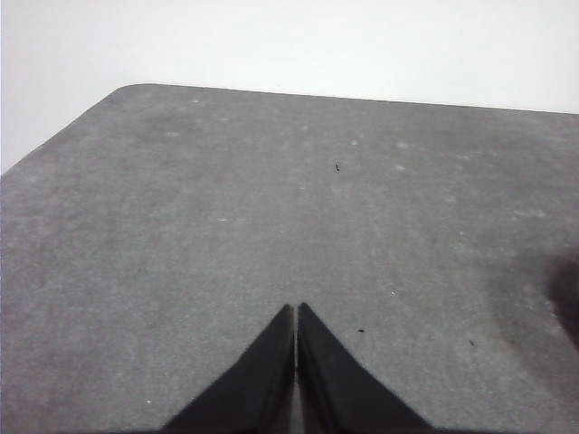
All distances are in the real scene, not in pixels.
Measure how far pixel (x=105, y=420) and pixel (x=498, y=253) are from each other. 319 mm
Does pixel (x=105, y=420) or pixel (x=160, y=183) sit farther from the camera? pixel (x=160, y=183)
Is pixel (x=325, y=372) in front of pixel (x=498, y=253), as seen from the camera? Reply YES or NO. YES
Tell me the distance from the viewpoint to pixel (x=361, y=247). 352 mm
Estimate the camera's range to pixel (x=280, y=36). 660 mm
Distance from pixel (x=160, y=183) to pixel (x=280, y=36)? 368 mm
